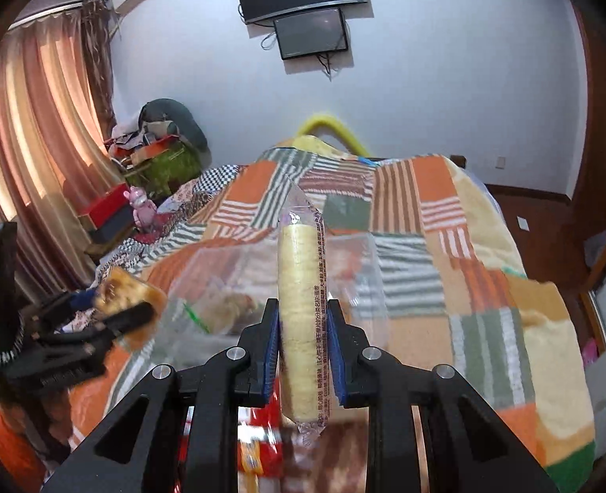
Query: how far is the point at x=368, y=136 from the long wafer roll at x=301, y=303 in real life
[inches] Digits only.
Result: 61.2
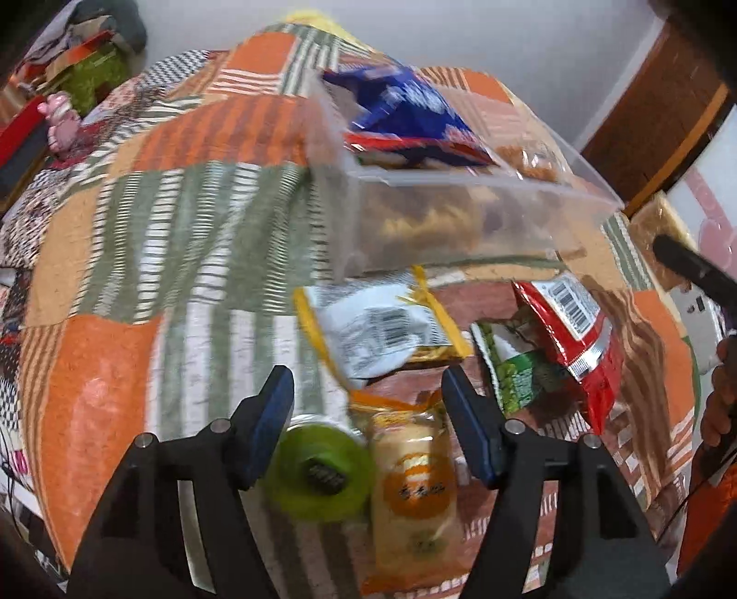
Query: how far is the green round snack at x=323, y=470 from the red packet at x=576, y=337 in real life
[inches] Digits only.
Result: 5.0
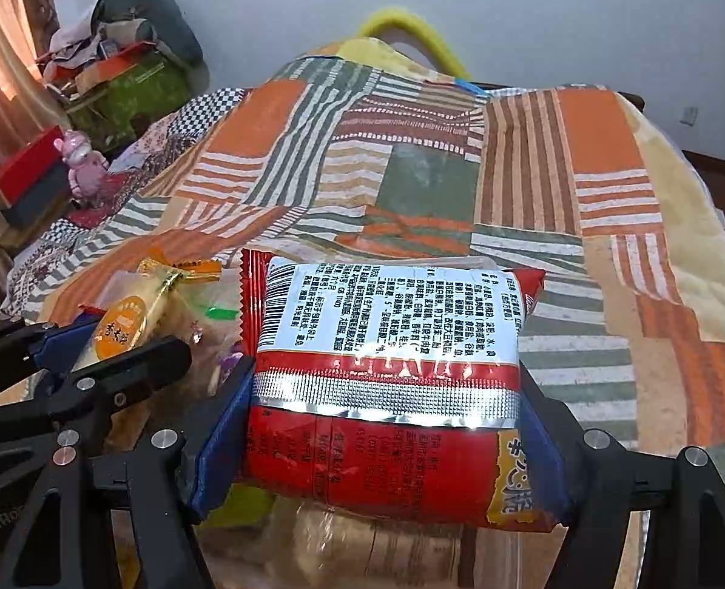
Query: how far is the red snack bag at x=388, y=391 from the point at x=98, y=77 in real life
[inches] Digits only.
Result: 62.7
